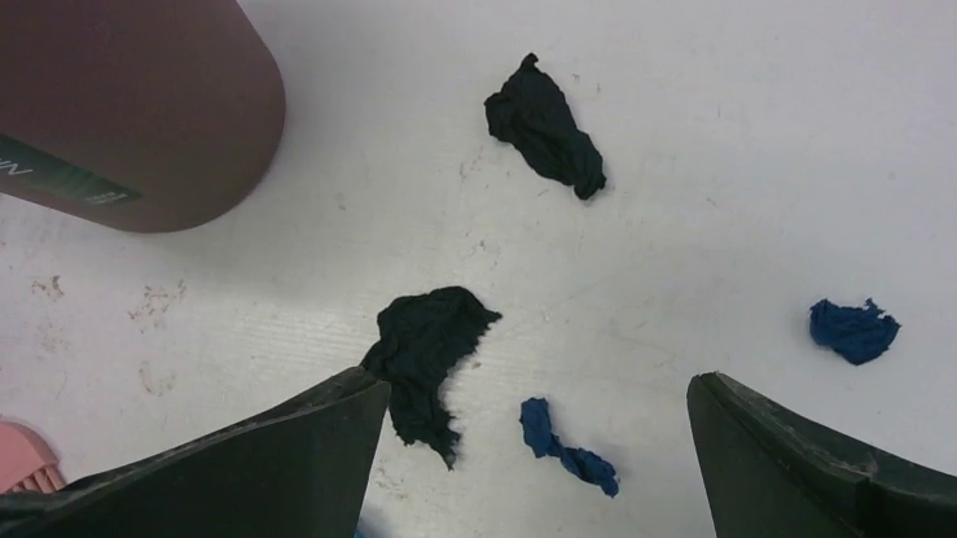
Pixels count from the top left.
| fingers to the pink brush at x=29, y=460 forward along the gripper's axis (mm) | 59 |
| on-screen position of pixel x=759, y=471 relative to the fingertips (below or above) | below |
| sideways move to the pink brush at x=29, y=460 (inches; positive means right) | -12 |
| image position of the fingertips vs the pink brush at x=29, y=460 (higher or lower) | higher |
